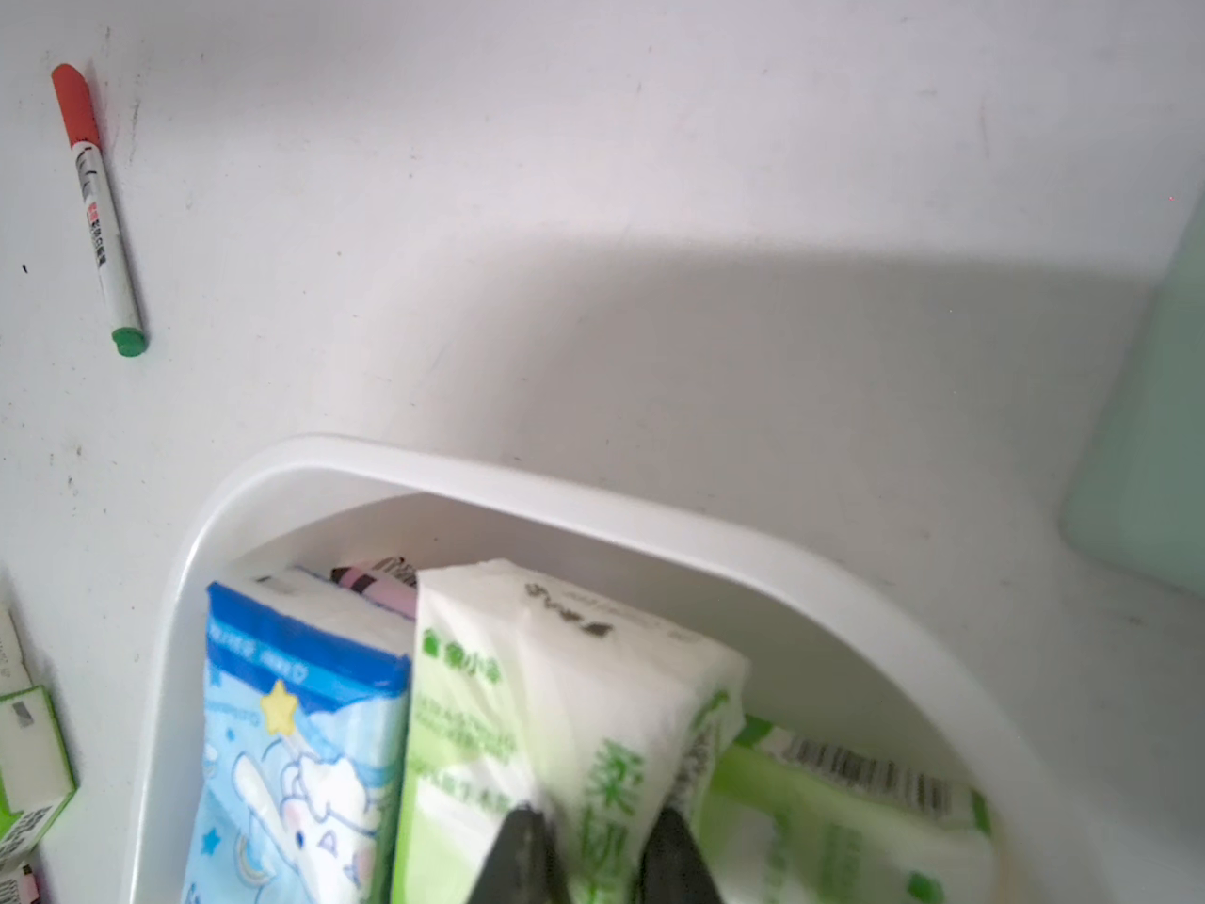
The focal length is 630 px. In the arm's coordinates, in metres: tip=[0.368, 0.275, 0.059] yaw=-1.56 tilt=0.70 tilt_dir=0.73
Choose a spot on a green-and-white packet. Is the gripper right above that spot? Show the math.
Green-and-white packet: pixel (552, 686)
Spot straight below the gripper: (695, 739)
Error right in the image ≈ 0.001 m
Error up in the image ≈ 0.024 m
Image right, in the arm's axes = (cos(yaw), sin(yaw)) = (cos(-1.56), sin(-1.56)) = (0.011, -1.000)
Image up, in the arm's axes = (-sin(yaw), cos(yaw)) = (1.000, 0.011)
Move = error right * image right + error up * image up = 0.001 * (0.011, -1.000) + 0.024 * (1.000, 0.011) = (0.024, -0.001) m
Goal = tip + move = (0.368, 0.275) + (0.024, -0.001) = (0.392, 0.274) m
Length of the move = sqrt(0.024^2 + (-0.001)^2) = 0.024 m
Lined up (within 0.02 m)? 0.024 >= 0.02, so no
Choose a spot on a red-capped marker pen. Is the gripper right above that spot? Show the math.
Red-capped marker pen: pixel (98, 205)
Spot straight below the gripper: (695, 739)
Error right in the image ≈ -0.252 m
Error up in the image ≈ 0.163 m
Image right, in the arm's axes = (cos(yaw), sin(yaw)) = (cos(-1.56), sin(-1.56)) = (0.011, -1.000)
Image up, in the arm's axes = (-sin(yaw), cos(yaw)) = (1.000, 0.011)
Move = error right * image right + error up * image up = -0.252 * (0.011, -1.000) + 0.163 * (1.000, 0.011) = (0.160, 0.254) m
Goal = tip + move = (0.368, 0.275) + (0.160, 0.254) = (0.528, 0.529) m
Length of the move = sqrt(0.160^2 + 0.254^2) = 0.300 m
Lined up (within 0.02 m)? 0.300 >= 0.02, so no
